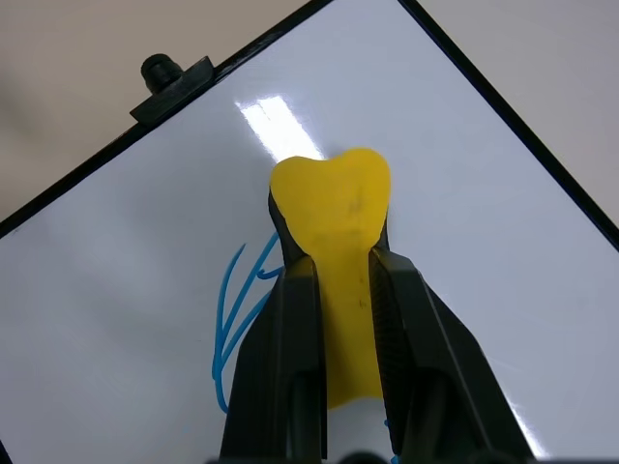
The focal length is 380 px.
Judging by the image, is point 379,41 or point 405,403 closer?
point 405,403

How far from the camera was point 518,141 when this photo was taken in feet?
0.413

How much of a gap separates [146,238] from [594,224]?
0.477 ft

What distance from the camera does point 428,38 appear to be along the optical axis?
133mm

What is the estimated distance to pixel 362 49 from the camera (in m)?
0.132

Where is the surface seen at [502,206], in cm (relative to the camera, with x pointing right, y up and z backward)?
(6.3, 0.8, -12.2)

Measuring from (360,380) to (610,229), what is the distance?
95 millimetres

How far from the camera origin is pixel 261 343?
6.8 centimetres

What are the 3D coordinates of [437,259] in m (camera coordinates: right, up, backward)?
(0.042, -0.009, -0.120)

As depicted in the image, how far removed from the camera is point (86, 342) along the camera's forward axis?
0.124 m

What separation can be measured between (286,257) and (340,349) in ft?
0.097

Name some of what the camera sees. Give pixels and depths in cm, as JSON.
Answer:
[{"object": "yellow eraser", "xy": [334, 207], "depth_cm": 10.8}]

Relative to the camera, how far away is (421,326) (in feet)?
0.219

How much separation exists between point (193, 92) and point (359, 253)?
0.261 feet

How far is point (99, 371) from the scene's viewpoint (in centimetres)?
12.2

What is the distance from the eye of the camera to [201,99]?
0.436 ft

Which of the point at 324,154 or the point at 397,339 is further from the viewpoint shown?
the point at 324,154
